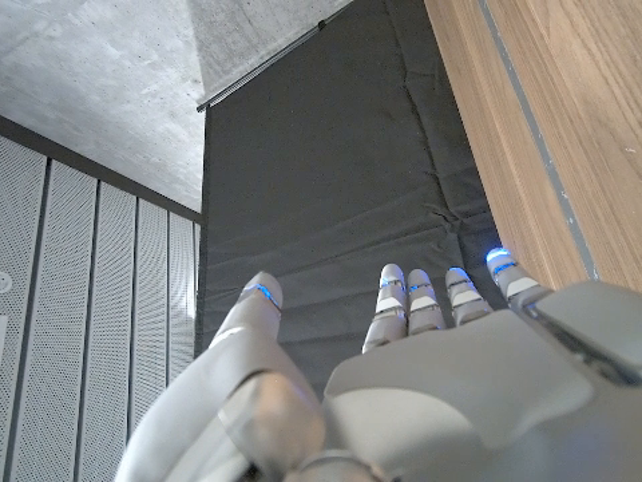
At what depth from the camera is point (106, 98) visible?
1252 mm

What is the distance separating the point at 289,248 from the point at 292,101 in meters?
0.479

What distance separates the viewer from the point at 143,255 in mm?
1631

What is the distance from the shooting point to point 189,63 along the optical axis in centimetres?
115.8

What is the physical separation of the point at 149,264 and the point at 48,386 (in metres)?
0.635

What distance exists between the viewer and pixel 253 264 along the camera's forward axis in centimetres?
90.2

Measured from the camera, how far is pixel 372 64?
883 millimetres

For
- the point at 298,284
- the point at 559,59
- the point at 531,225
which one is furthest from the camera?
the point at 298,284

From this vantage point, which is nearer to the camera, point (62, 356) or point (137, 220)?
point (62, 356)

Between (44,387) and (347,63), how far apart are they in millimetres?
1454

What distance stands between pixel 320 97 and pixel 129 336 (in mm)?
1301

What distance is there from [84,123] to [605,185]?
1.694 meters

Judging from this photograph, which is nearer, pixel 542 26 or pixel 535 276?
pixel 542 26

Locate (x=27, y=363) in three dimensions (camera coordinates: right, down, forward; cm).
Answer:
(-100.9, 39.3, 109.5)

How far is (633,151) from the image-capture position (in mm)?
175

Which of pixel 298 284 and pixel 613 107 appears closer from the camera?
pixel 613 107

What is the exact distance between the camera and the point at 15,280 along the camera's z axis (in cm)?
113.7

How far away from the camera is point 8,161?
123.1 centimetres

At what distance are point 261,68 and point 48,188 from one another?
99.0 cm

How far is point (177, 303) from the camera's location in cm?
172.8

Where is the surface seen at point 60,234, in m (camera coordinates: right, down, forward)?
(-1.058, -0.019, 1.309)

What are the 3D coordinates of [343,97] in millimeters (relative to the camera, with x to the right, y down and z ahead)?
(71, -398, 912)

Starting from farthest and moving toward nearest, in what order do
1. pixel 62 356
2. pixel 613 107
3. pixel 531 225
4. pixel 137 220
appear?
1. pixel 137 220
2. pixel 62 356
3. pixel 531 225
4. pixel 613 107
